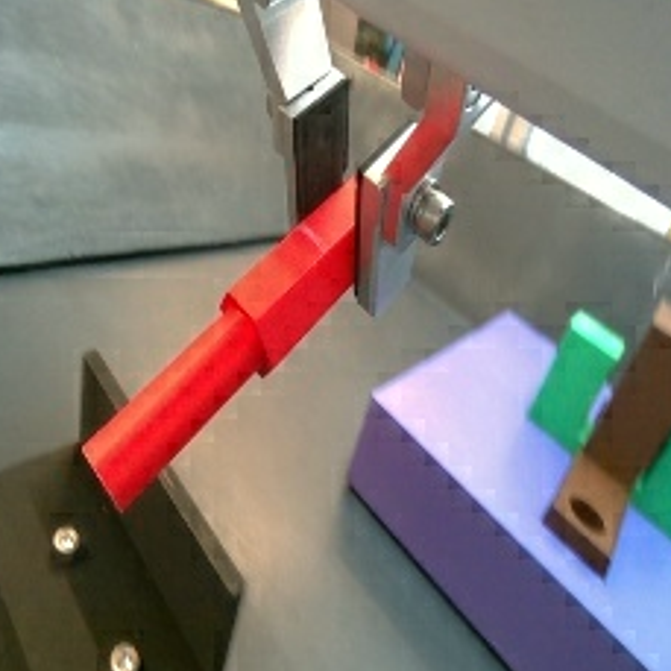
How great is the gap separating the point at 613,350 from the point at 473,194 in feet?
0.922

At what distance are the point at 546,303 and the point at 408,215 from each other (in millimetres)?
426

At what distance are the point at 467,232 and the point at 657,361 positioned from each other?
0.305m

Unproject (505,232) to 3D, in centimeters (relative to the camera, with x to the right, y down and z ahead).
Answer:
(18.7, -8.5, 51.0)

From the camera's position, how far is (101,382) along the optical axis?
205 mm

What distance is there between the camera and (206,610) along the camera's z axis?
0.555 ft

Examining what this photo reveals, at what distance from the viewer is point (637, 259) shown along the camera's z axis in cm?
44.5

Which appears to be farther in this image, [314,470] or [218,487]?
[314,470]

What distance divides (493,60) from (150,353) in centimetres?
28.7

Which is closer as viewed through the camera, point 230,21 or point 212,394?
point 212,394

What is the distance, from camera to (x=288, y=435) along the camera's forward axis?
0.984 ft

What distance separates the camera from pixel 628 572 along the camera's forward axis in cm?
23.0

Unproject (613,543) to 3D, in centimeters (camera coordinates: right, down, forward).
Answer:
(13.7, 7.7, 22.5)

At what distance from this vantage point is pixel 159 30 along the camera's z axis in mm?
439

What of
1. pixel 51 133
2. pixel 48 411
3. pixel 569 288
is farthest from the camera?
pixel 569 288

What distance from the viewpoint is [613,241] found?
45.4 centimetres

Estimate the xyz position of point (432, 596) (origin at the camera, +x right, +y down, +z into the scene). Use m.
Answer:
(0.053, 0.108, 0.250)

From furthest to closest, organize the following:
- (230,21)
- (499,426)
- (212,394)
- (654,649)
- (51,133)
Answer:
1. (230,21)
2. (51,133)
3. (499,426)
4. (654,649)
5. (212,394)

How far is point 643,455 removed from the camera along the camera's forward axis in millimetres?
256

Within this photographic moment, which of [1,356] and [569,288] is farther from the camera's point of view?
[569,288]

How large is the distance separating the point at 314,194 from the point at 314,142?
0.043 ft

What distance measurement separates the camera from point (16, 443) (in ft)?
0.740

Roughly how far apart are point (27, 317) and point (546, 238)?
0.471 metres
